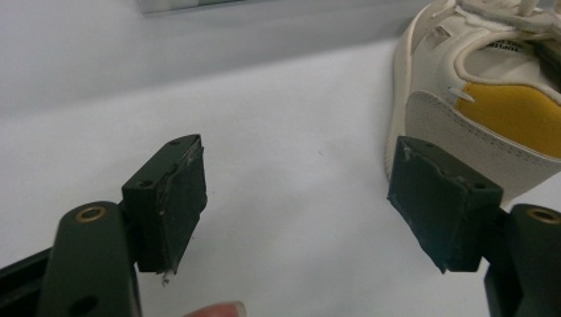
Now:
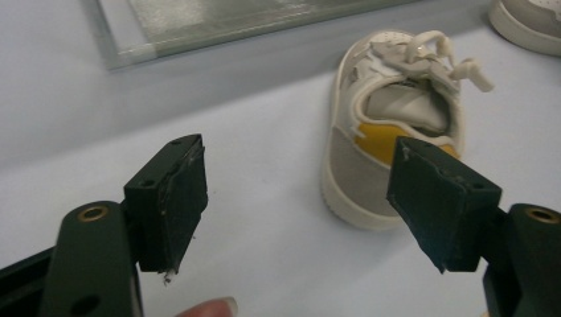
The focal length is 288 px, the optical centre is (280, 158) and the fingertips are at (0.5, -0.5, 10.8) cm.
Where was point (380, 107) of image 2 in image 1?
[478, 72]
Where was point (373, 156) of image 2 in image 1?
[482, 125]
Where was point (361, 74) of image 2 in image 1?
[453, 31]
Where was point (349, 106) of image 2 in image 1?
[446, 65]
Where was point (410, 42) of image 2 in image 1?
out of view
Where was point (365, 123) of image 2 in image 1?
[476, 83]
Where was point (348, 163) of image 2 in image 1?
[440, 134]
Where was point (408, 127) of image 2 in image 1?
[545, 88]
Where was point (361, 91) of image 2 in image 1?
[461, 48]
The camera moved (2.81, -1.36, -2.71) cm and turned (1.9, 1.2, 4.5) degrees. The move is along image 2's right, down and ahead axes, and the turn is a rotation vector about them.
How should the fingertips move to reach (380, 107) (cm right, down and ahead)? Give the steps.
Match in image 1: (478, 72)
Lens distortion: small
Corrected for the turn = (478, 72) rotated by (-1.9, -1.2, -4.5) degrees = (461, 69)
Disparity in x = 461 - 380 = 81 px
Pixels from centre = 461 - 280 = 181 px
Depth = (focal length · move right - pixels from centre · move ahead) / disparity = (288 · 2.81 - 181 · (-2.71)) / 81 = (809.28 - (-490.51)) / 81 = 1299.79 / 81 = 16.0 cm
Right of the camera = (x - centre x) · depth / focal length = (380 - 280) · 16.0 / 288 = 5.6 cm
Down from the camera = (y - centre y) · depth / focal length = (107 - 158) · 16.0 / 288 = -2.8 cm
From the fingertips = (right, down, depth) - fingertips = (5.6, -2.8, 16.0) - (0.5, -0.5, 10.8) = (5.1, -2.3, 5.2) cm
Is that point where the fingertips would close? no
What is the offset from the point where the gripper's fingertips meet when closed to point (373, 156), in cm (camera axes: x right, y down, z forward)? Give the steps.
Match in image 1: (482, 125)
Lens distortion: small
Corrected for the turn = (482, 125) rotated by (-1.9, -1.2, -4.5) degrees = (470, 120)
Disparity in x = 470 - 373 = 97 px
Pixels from centre = 470 - 280 = 190 px
Depth = (focal length · move right - pixels from centre · move ahead) / disparity = (288 · 2.81 - 190 · (-2.71)) / 97 = (809.28 - (-514.9)) / 97 = 1324.18 / 97 = 13.7 cm
Right of the camera = (x - centre x) · depth / focal length = (373 - 280) · 13.7 / 288 = 4.4 cm
Down from the camera = (y - centre y) · depth / focal length = (156 - 158) · 13.7 / 288 = -0.1 cm
From the fingertips = (right, down, depth) - fingertips = (4.4, -0.1, 13.7) - (0.5, -0.5, 10.8) = (3.9, 0.4, 2.9) cm
Is that point where the fingertips would close? no
